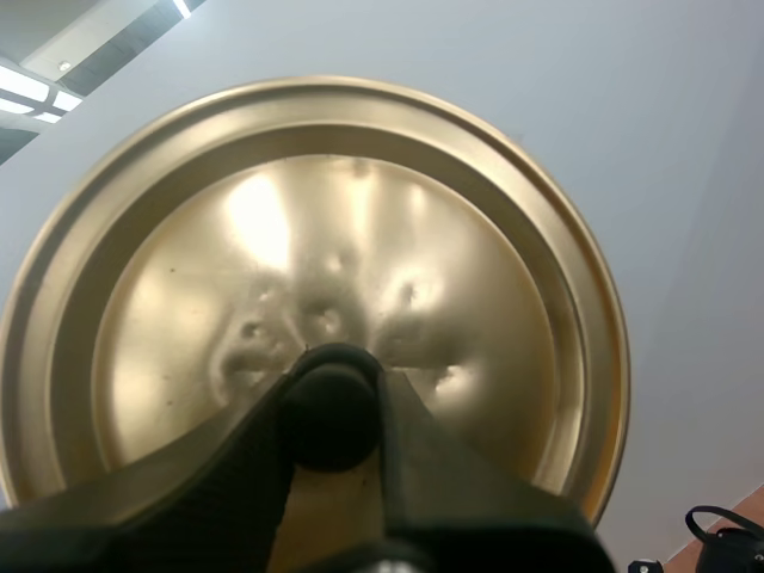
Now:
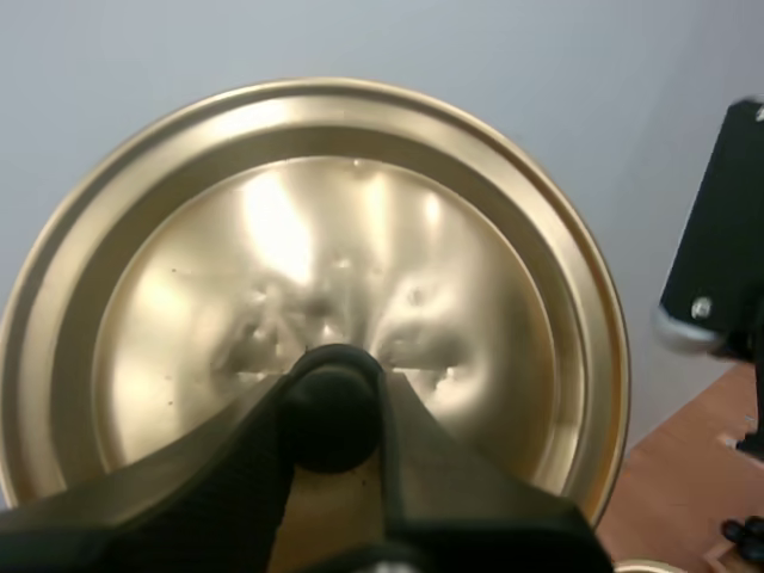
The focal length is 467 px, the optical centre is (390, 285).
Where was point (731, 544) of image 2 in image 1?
out of view
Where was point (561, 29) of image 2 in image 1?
[613, 117]
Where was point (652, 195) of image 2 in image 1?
[720, 253]
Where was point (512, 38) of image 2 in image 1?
[569, 130]
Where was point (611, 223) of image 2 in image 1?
[680, 283]
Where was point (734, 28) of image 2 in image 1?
out of view
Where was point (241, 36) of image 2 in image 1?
hidden
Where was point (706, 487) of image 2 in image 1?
out of view
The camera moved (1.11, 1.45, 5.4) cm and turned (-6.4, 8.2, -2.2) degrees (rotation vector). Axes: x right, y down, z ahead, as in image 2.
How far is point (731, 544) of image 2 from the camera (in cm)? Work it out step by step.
Same point in image 1: out of view, so can't triangulate
Depth ≈ 45.8 cm
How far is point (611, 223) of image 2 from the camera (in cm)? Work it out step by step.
Same point in image 1: (680, 283)
Lens distortion: small
With the camera's turn undone = (680, 283) rotated by (6.4, -8.2, 2.2) degrees = (596, 242)
Disparity in y = 242 - 223 = 19 px
Pixels from centre = 242 - 285 = -43 px
Depth = (focal length × move down - pixels from centre × move ahead) / disparity = (467 × 1.45 - (-43) × 5.4) / 19 = (677.15 - (-232.2)) / 19 = 909.35 / 19 = 47.9 cm
